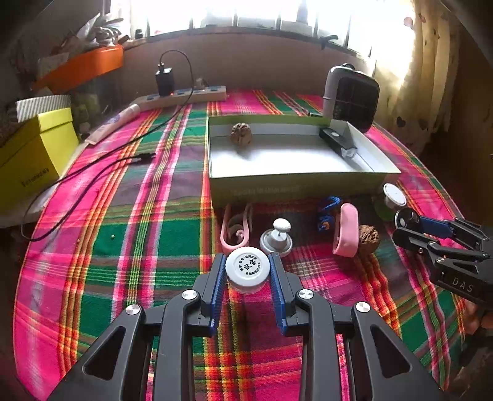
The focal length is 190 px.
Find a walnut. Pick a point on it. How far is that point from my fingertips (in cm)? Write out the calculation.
Where the fingertips would meet: at (246, 259), depth ≈ 13.1 cm
Walnut: at (241, 133), depth ≈ 23.2 cm
Ahead = object depth − fingertip depth = 23.2 − 13.1 = 10.1 cm
Right of the fingertips ≈ -0.6 cm
Down from the fingertips ≈ -13.3 cm
Distance = √(ahead² + right² + down²) = √(10.1² + (-0.6)² + (-13.3)²) = 16.7 cm
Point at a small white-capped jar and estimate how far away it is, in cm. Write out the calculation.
Pixel: (247, 269)
Edges: (247, 246), (247, 294)
Span in the image = 294 − 246 = 48 px
Real span ≈ 2.9 cm
Distance = focal length × real span ÷ span in the image = 190 × 2.9 ÷ 48 = 11.5 cm
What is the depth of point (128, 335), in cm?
4.8
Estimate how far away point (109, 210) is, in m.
0.17
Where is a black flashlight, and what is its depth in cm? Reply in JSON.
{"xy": [338, 142], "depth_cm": 24.3}
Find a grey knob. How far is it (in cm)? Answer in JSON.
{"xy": [276, 239], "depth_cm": 13.7}
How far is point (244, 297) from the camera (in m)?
0.12
